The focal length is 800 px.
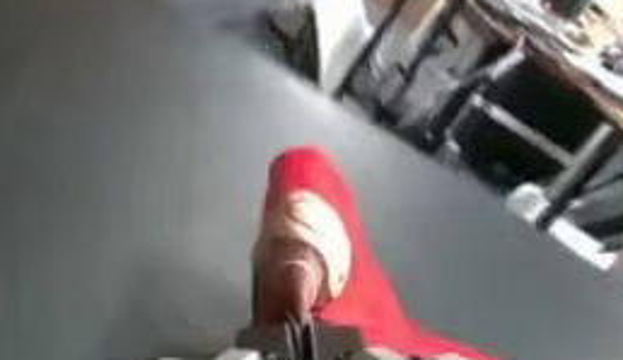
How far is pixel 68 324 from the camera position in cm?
25.2

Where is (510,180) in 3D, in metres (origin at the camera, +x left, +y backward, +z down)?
(-1.018, -4.159, -0.005)

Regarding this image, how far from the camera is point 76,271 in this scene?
0.898 ft

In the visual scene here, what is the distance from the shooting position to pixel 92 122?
36.3 centimetres

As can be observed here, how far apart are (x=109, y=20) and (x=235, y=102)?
0.300ft

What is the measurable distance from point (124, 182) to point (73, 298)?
0.283 feet

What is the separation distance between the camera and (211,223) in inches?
13.97

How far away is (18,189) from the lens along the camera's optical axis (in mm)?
290

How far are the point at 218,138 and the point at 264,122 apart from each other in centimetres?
6.2

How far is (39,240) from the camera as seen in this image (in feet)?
0.90

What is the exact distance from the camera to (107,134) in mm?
363

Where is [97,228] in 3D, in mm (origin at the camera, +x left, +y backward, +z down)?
(82, -301, 18)

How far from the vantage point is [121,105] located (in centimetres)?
39.3

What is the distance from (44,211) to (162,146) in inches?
4.13

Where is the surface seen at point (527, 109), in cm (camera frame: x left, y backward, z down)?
(-108.7, -407.7, -35.9)

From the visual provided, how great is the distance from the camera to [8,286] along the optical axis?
24.8 centimetres

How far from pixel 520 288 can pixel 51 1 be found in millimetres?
341
